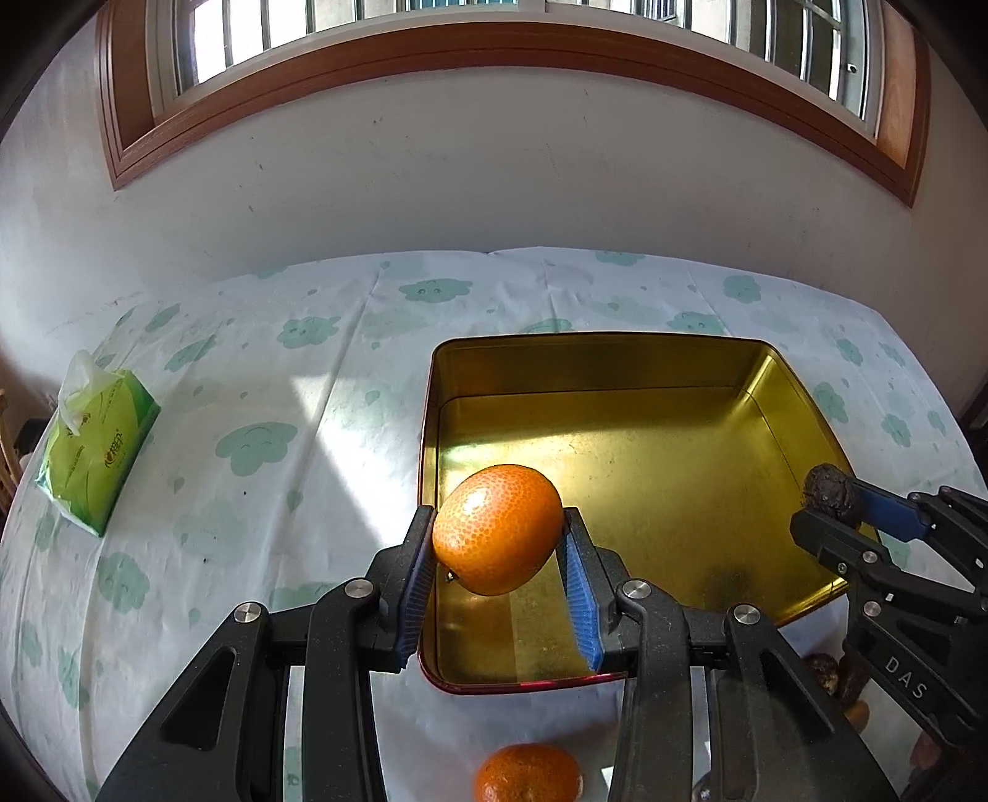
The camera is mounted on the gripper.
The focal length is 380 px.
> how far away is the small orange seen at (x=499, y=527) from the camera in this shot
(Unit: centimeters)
about 9.6 centimeters
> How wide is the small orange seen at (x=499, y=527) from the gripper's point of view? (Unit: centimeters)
about 3.7 centimeters
